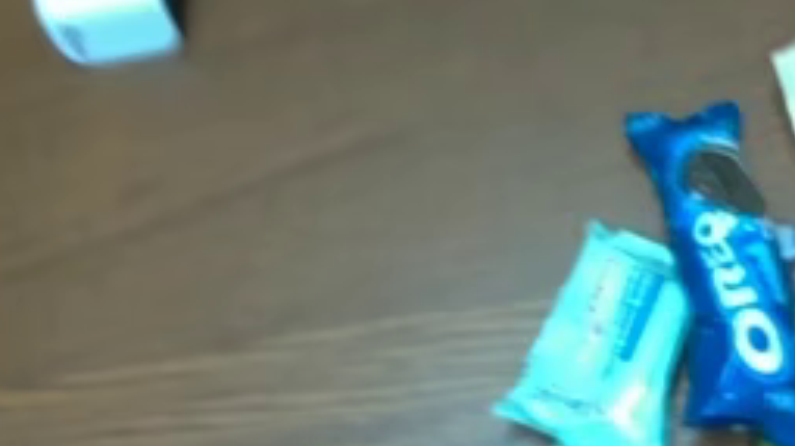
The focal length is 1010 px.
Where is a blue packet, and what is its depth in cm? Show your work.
Position in the image: (718, 226)
Edges: (686, 292), (784, 272)
Size in the image = sqrt((784 - 686)**2 + (292 - 272)**2) = 100 px
Real size ~ 4.4 cm
Depth = focal length * real size / size in the image = 1010 * 4.4 / 100 = 44.4 cm
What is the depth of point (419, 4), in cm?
66.0
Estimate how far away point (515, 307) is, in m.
0.553
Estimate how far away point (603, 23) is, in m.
0.609
